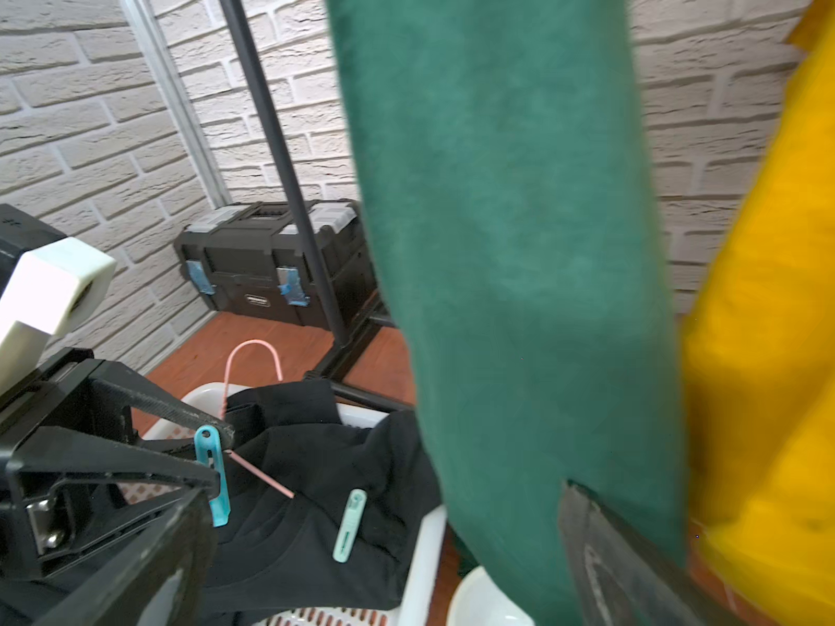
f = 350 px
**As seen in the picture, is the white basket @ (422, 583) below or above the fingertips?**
below

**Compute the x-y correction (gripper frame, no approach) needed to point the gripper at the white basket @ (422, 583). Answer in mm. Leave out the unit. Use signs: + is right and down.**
(26, 226)

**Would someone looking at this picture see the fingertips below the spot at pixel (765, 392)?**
yes

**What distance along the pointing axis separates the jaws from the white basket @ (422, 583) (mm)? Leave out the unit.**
99

